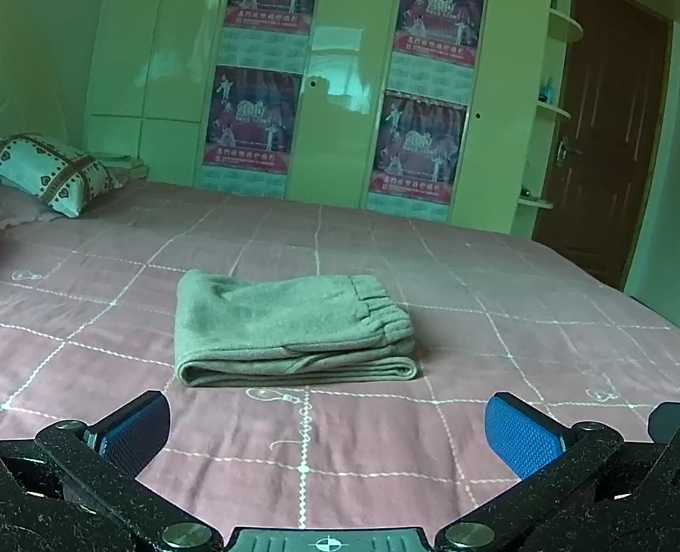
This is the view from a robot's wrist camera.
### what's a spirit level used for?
checking if a surface is level

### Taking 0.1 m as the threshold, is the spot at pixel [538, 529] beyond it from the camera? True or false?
False

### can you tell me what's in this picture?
a gripper with blue pads is facing a folded greyish-green garment with an elastic waistband on a pink bed, with a wardrobe and a wooden door behind it.

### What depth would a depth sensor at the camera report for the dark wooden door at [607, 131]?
Approximately 2.47 m.

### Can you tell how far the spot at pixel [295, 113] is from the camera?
I'd estimate 1.99 m.

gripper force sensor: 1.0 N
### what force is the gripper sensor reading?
the gripper force sensor reads 1.0 N.

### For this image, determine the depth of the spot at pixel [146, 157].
1.99 m.

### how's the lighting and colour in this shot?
it's a bit dim with a strong greenish tint, but things are still easy to make out.

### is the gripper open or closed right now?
it's open

